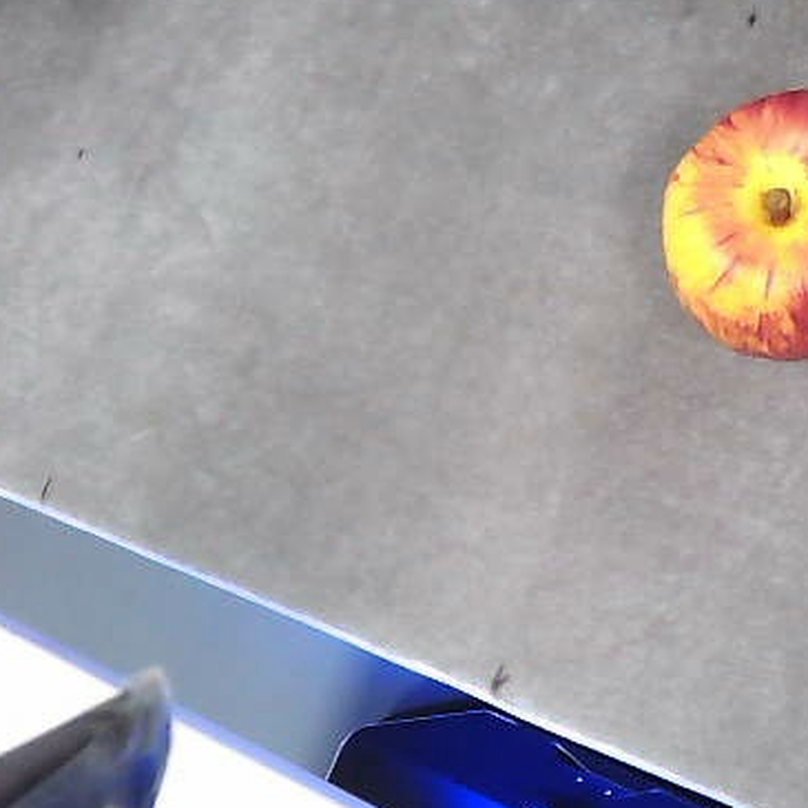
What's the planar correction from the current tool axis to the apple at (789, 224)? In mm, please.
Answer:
Aligning the claw with the apple at (789, 224) in the tool frame takes 73 millimetres right and 48 millimetres up.
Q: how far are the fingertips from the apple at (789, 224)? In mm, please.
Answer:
The gap from the gripper tips to the apple at (789, 224) is around 187 millimetres.
